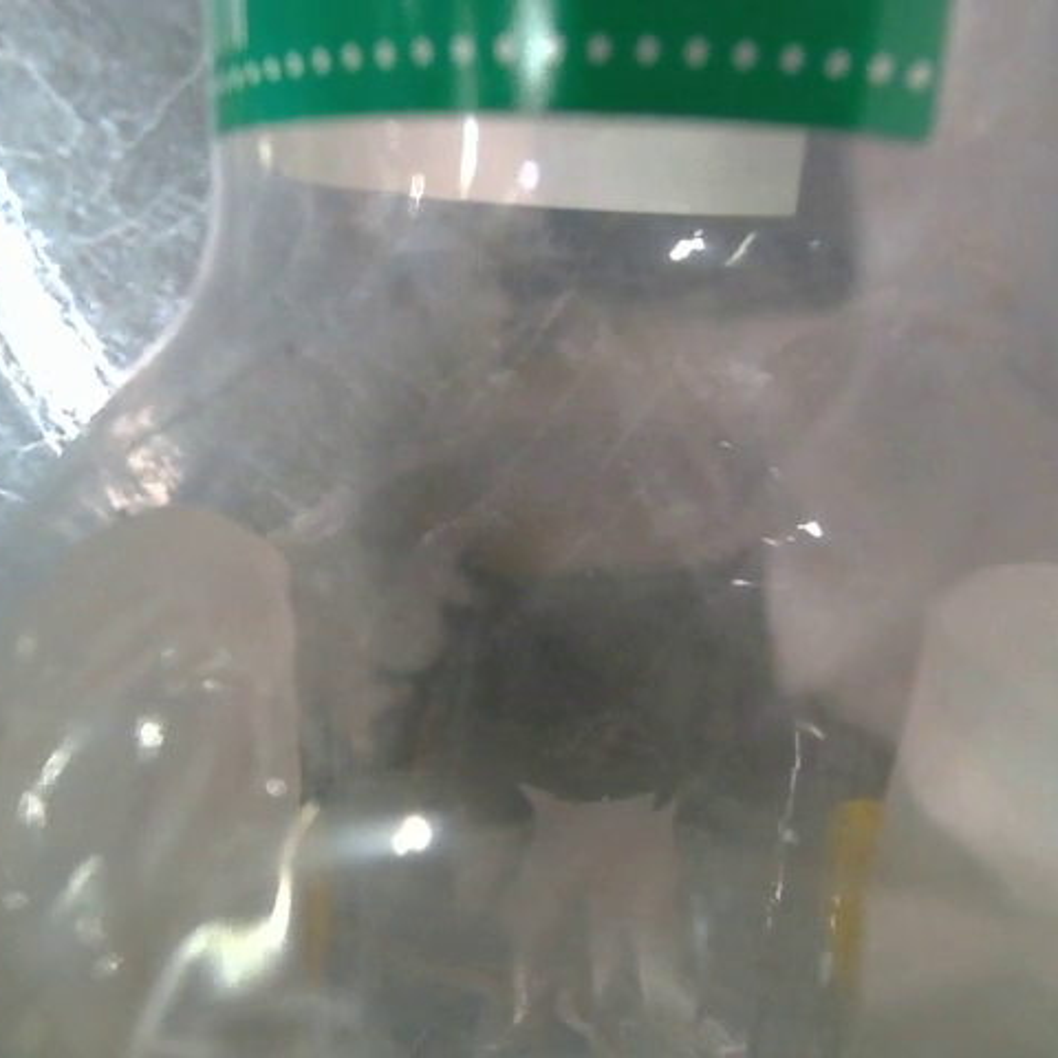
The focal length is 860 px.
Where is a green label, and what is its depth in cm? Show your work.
Pixel: (838, 65)
Edges: (214, 69), (940, 69)
Size in the image = 940 - 214 = 726 px
True size ~ 6.2 cm
Distance = focal length * true size / size in the image = 860 * 6.2 / 726 = 7.3 cm
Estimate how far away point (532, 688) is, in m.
0.092
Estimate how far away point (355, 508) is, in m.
0.083
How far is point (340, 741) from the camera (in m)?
0.090
